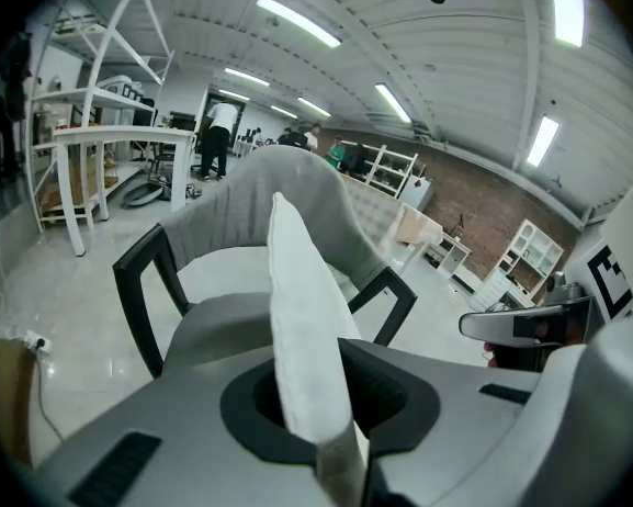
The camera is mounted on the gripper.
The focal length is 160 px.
From the look of it, the surface at <383, 179> is 4.3 m from the camera.
From the look of it, the chair at <222, 227> is 0.4 m from the camera.
Comparing the surface at <304, 222> with the surface at <415, 170>, the nearer to the camera is the surface at <304, 222>.
Relative to the surface at <349, 216>, the surface at <337, 161> is further back by 3.7 m.
The depth of the surface at <396, 193> is 3.8 m.
In this image, the depth of the surface at <251, 122> is roughly 5.2 m.
Measured point to point, the surface at <415, 170> and the surface at <304, 222> are 4.7 m apart.
